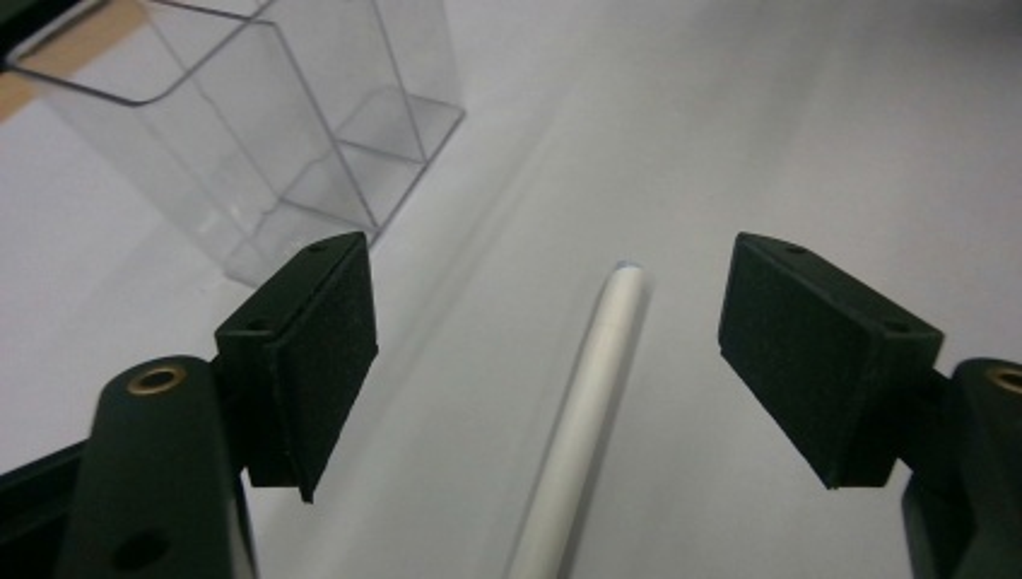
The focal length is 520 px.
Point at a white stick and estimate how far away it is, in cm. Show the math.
Pixel: (608, 341)
Endpoints: (560, 417), (601, 430)
Size in the image = √((601 − 560)² + (430 − 417)²) = 43 px
Actual size ≈ 1.3 cm
Distance = focal length × actual size / size in the image = 520 × 1.3 / 43 = 15.7 cm
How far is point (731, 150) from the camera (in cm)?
22.6
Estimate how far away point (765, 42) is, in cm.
26.2
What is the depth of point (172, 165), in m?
0.144
